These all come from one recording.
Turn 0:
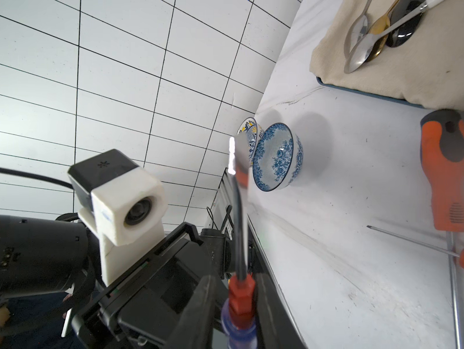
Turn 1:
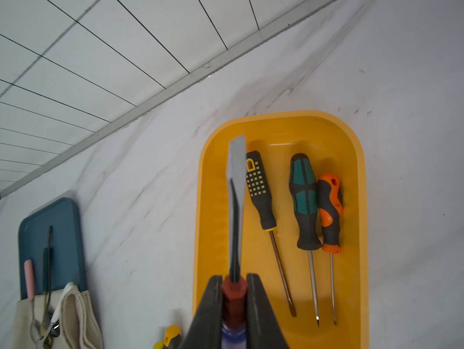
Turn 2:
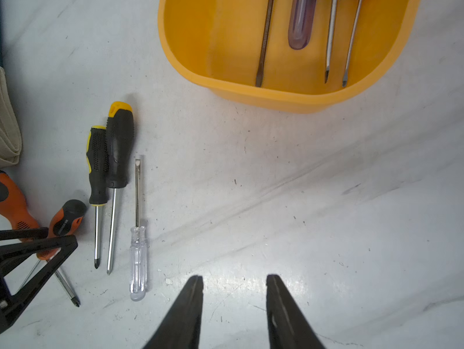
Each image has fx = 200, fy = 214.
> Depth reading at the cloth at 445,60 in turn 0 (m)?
Its depth is about 0.183 meters.
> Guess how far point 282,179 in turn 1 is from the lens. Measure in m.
0.247 meters or so.
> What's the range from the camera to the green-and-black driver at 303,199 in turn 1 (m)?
Somewhere near 0.208 meters.
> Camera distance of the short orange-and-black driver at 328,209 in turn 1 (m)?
It's about 0.203 meters away.
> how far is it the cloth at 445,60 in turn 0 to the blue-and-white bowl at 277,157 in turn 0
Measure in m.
I get 0.256 meters.
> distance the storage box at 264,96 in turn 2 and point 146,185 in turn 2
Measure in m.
Estimated: 0.164 meters.
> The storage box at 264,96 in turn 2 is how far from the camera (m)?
It's about 0.129 meters away.
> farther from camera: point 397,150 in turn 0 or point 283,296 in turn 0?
It's point 283,296 in turn 0.
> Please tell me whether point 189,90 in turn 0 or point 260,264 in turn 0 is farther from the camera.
Point 189,90 in turn 0.
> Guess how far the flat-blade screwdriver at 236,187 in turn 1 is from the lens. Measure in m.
It's roughly 0.077 meters from the lens.
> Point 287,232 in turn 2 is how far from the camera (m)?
Depth: 0.187 meters.
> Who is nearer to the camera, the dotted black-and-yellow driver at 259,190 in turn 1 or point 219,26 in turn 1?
the dotted black-and-yellow driver at 259,190 in turn 1
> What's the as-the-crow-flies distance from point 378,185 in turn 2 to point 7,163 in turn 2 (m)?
That's roughly 0.433 meters.
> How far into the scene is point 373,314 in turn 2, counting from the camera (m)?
0.169 meters from the camera.
